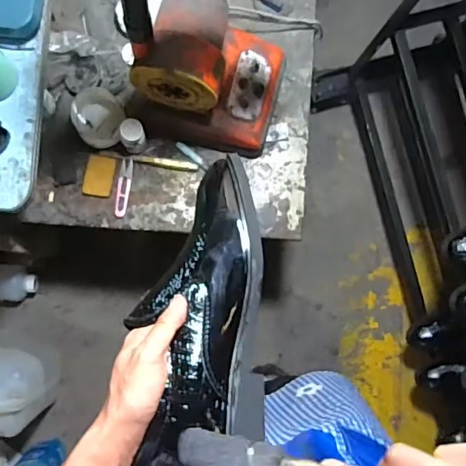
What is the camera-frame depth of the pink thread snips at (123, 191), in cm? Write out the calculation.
Edge pixels: (128, 157), (118, 218)
Actual span parallel to the image plane ≈ 11.1 cm
Span in the image = √((128 − 118)² + (218 − 157)²) = 62 px
Focal length ≈ 480 px
Depth = focal length × actual span / span in the image = 480 × 11.1 / 62 = 85.9 cm
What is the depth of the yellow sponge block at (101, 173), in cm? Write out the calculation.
Edge pixels: (103, 155), (95, 197)
Actual span parallel to the image plane ≈ 7.7 cm
Span in the image = √((103 − 95)² + (197 − 155)²) = 43 px
Depth = focal length × actual span / span in the image = 480 × 7.7 / 43 = 86.0 cm
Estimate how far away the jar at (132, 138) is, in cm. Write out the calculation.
Edge pixels: (132, 118), (132, 154)
Actual span parallel to the image plane ≈ 6.3 cm
Span in the image = 154 − 118 = 36 px
Depth = focal length × actual span / span in the image = 480 × 6.3 / 36 = 84.0 cm
